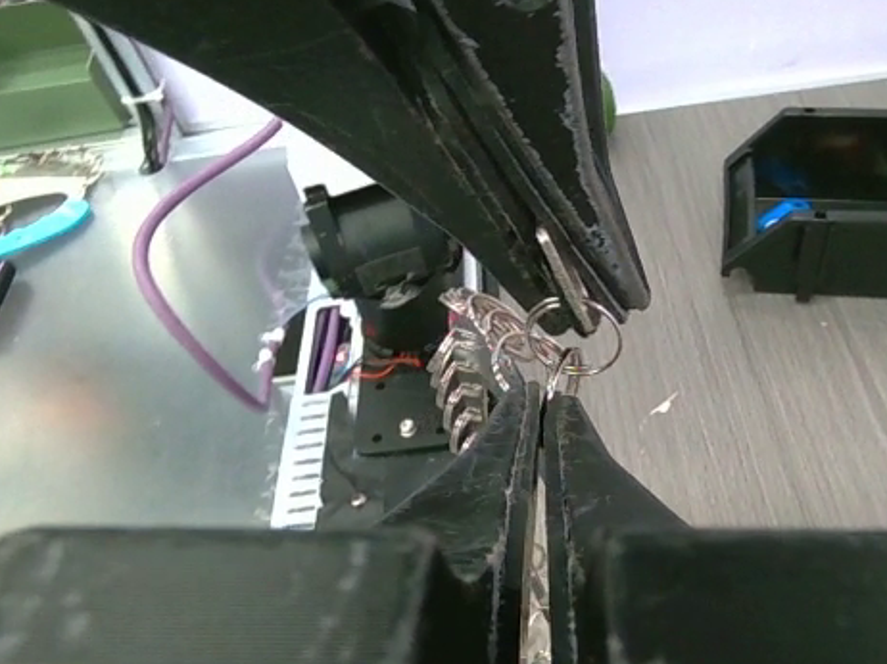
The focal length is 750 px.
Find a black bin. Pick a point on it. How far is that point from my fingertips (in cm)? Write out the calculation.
Where the fingertips would meet: pixel (539, 410), depth ≈ 14.9 cm
Black bin: pixel (878, 219), depth ≈ 44.9 cm
Forward = object depth - fingertip depth = 44.9 - 14.9 = 30.0 cm
Right of the fingertips ≈ 19.7 cm
Down from the fingertips ≈ -7.8 cm
Total distance = √(forward² + right² + down²) = √(30.0² + 19.7² + (-7.8)²) = 36.7 cm
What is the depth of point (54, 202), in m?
0.658
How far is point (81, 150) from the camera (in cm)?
71.6
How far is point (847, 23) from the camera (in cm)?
71.1
